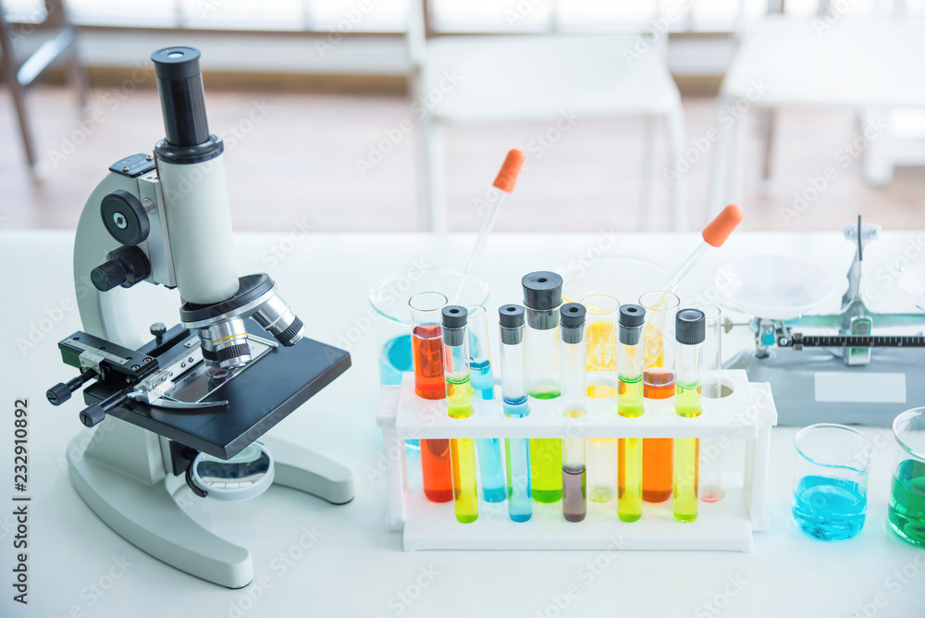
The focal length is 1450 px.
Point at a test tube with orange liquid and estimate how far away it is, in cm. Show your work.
Pixel: (430, 389)
Opposite edges: (425, 291), (437, 500)
Span in pixels = sqrt((437 - 425)^2 + (500 - 291)^2) = 209 px
Actual span: about 14.6 cm
Depth = focal length * actual span / span in pixels = 1450 * 14.6 / 209 = 101.3 cm
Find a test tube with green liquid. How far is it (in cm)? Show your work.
Pixel: (543, 376)
Opposite edges: (541, 272), (547, 501)
Span in pixels = sqrt((547 - 541)^2 + (501 - 272)^2) = 229 px
Actual span: about 15.8 cm
Depth = focal length * actual span / span in pixels = 1450 * 15.8 / 229 = 100.0 cm
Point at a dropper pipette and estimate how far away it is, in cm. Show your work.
Pixel: (489, 220)
Opposite edges: (454, 302), (519, 150)
Span in pixels = sqrt((519 - 454)^2 + (302 - 150)^2) = 165 px
Actual span: about 11.9 cm
Depth = focal length * actual span / span in pixels = 1450 * 11.9 / 165 = 104.6 cm
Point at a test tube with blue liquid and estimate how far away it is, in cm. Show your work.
Pixel: (514, 410)
Opposite edges: (509, 304), (520, 521)
Span in pixels = sqrt((520 - 509)^2 + (521 - 304)^2) = 217 px
Actual span: about 14.8 cm
Depth = focal length * actual span / span in pixels = 1450 * 14.8 / 217 = 98.9 cm
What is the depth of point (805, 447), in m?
1.040
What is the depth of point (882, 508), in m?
1.042
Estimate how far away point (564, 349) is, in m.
0.981
